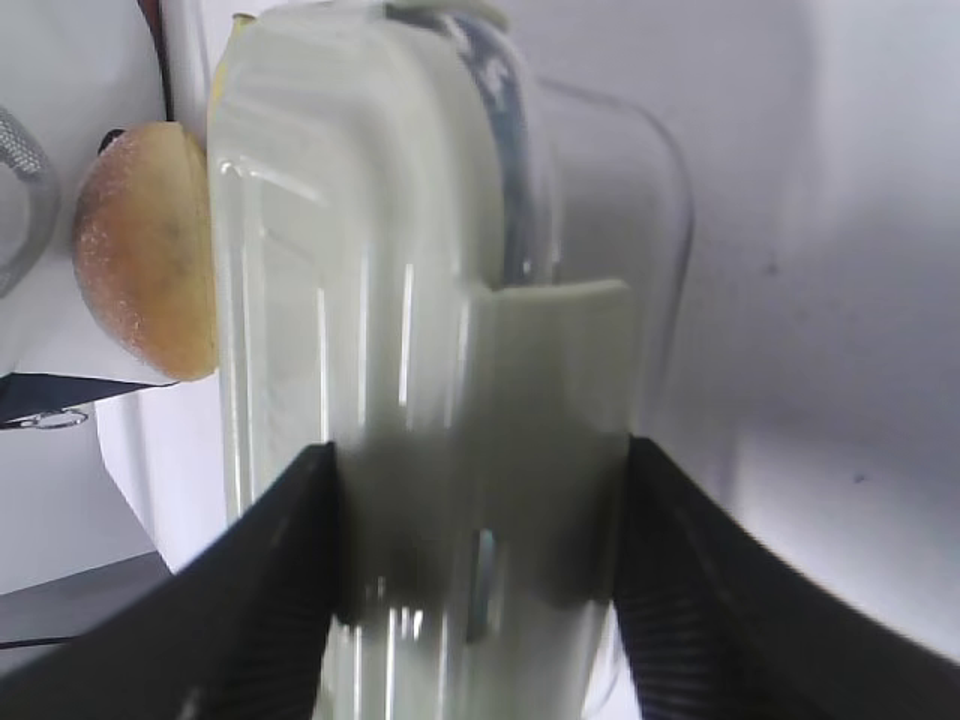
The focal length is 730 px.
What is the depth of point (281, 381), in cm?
12.8
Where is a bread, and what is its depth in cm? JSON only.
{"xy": [141, 224], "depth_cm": 31.0}
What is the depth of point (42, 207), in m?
0.305
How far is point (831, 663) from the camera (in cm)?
6.2
